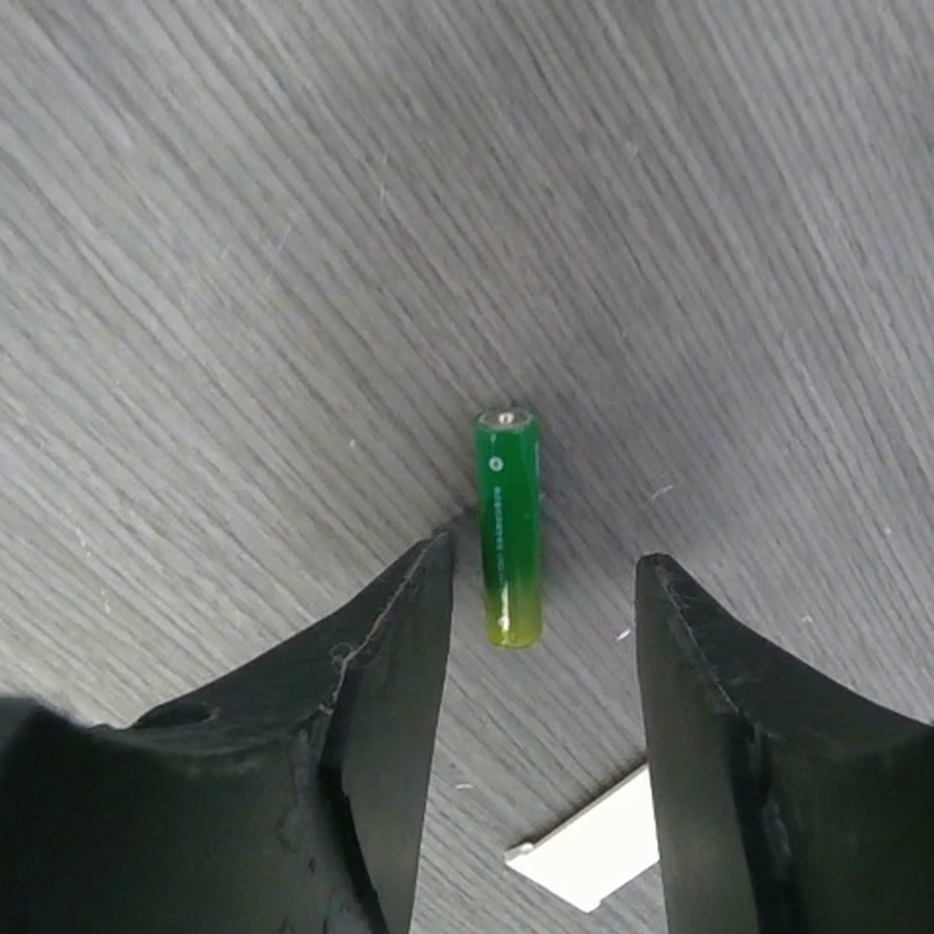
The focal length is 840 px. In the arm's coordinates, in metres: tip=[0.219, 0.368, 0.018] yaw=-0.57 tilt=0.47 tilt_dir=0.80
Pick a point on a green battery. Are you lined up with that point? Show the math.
Green battery: at (508, 427)
Where the gripper would land: (540, 564)
Offset right in the picture: about -0.006 m
Offset up in the picture: about 0.027 m
Picture right, in the arm's axes = (cos(yaw), sin(yaw)) = (cos(-0.57), sin(-0.57)) = (0.842, -0.540)
Picture up, in the arm's axes = (-sin(yaw), cos(yaw)) = (0.540, 0.842)
Move = offset right * picture right + offset up * picture up = -0.006 * (0.842, -0.540) + 0.027 * (0.540, 0.842) = (0.010, 0.026) m
Goal = tip + move = (0.219, 0.368) + (0.010, 0.026) = (0.229, 0.394) m
Length of the move = sqrt(0.010^2 + 0.026^2) = 0.028 m
Lined up (within 0.02 m)? 0.028 >= 0.02, so no
